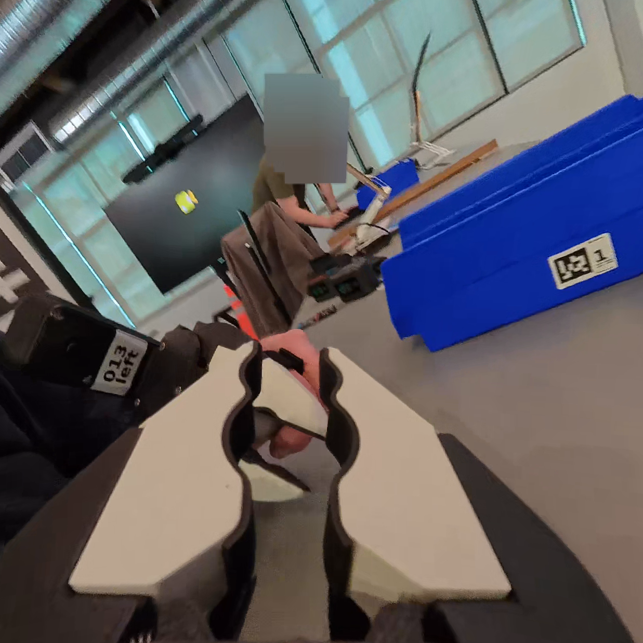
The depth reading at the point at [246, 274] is two hundred forty-three centimetres.
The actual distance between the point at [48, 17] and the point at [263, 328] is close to two hundred fifty-five centimetres.
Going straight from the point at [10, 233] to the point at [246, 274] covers one hundred sixty-six centimetres.
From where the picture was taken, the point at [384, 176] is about two hundred five centimetres away.
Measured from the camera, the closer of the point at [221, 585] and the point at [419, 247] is the point at [221, 585].
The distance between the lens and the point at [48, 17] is three hundred centimetres.
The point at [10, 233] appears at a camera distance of seventy-eight centimetres.
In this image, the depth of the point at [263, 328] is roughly two hundred forty-eight centimetres.
